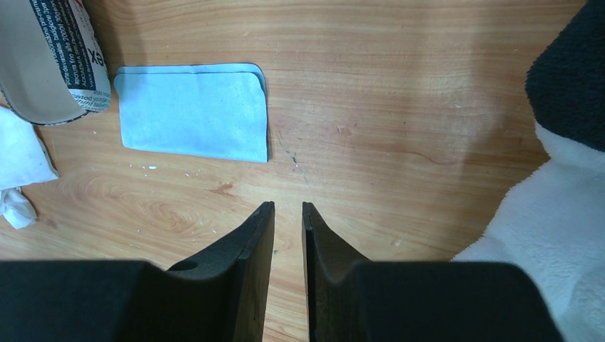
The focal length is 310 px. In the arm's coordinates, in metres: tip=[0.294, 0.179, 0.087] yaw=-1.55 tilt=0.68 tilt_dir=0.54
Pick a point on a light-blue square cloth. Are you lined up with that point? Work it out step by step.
Light-blue square cloth: at (192, 106)
Where the gripper would land if lowered vertically: (328, 170)
Gap right in the image ≈ -0.107 m
Gap up in the image ≈ 0.040 m
Image right, in the arm's axes = (cos(yaw), sin(yaw)) = (cos(-1.55), sin(-1.55)) = (0.021, -1.000)
Image up, in the arm's axes = (-sin(yaw), cos(yaw)) = (1.000, 0.021)
Move = gap right * image right + gap up * image up = -0.107 * (0.021, -1.000) + 0.040 * (1.000, 0.021) = (0.038, 0.108) m
Target = tip + move = (0.294, 0.179) + (0.038, 0.108) = (0.332, 0.287) m
Length of the move = sqrt(0.038^2 + 0.108^2) = 0.114 m
Lined up (within 0.02 m)? 0.114 >= 0.02, so no
